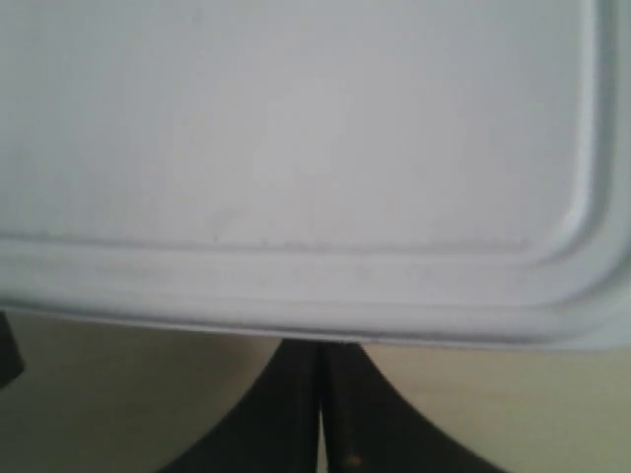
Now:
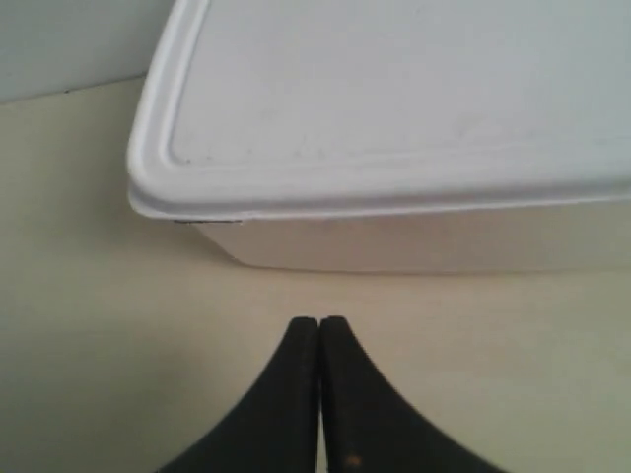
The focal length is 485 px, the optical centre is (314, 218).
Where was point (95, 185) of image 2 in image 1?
out of view
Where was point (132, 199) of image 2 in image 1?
out of view
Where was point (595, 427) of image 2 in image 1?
out of view
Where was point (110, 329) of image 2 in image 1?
out of view
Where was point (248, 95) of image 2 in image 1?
out of view
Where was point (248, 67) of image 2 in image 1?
out of view
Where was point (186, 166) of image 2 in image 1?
out of view
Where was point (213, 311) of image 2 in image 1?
out of view
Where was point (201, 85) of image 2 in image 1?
out of view
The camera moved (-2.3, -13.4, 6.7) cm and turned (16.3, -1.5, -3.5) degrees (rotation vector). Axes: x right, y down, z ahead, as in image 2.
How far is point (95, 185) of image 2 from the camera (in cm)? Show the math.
Same point in image 1: out of view, so can't triangulate
Depth ≈ 26.0 cm
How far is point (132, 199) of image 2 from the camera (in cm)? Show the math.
Same point in image 1: out of view, so can't triangulate
Depth ≈ 15.8 cm
